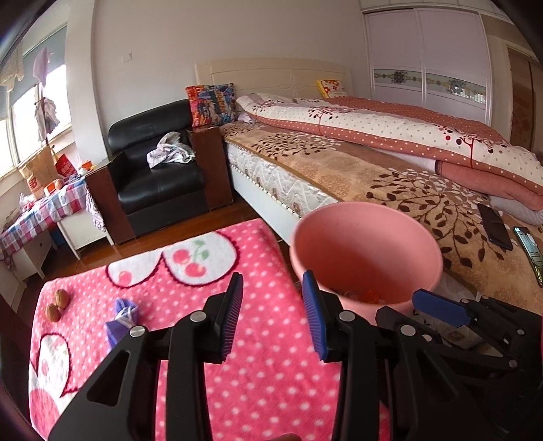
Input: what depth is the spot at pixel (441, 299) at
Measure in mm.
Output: around 114 millimeters
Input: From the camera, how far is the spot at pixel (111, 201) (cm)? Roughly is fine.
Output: around 97 centimeters
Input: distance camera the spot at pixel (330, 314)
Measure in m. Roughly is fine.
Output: around 0.08 meters
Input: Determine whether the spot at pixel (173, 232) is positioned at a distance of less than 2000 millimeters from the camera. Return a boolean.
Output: true
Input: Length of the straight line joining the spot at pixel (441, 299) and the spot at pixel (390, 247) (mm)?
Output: around 242 millimeters
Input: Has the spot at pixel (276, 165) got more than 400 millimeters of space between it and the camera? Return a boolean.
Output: true
